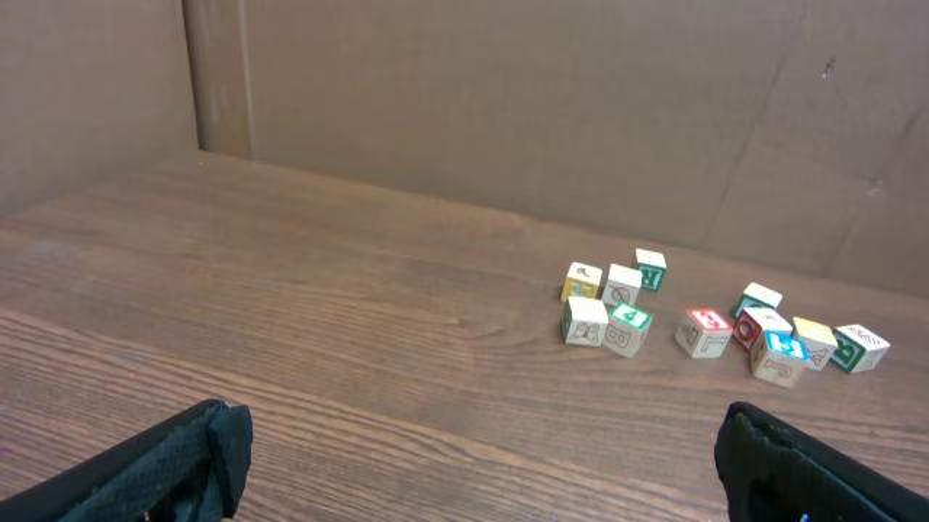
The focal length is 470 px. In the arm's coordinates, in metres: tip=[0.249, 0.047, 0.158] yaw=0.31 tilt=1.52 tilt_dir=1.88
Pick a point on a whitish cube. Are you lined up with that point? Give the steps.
Whitish cube: pixel (778, 360)
Spot straight below the gripper: below the image
Error right in the image ≈ 0.274 m
Error up in the image ≈ 0.226 m
Image right, in the arm's axes = (cos(yaw), sin(yaw)) = (cos(0.31), sin(0.31)) = (0.952, 0.305)
Image up, in the arm's axes = (-sin(yaw), cos(yaw)) = (-0.305, 0.952)
Move = error right · image right + error up · image up = 0.274 · (0.952, 0.305) + 0.226 · (-0.305, 0.952) = (0.192, 0.299) m
Target = tip + move = (0.249, 0.047) + (0.192, 0.299) = (0.441, 0.346) m
Distance to move = √(0.192² + 0.299²) = 0.355 m
Lined up (within 0.02 m)? 0.355 ≥ 0.02, so no
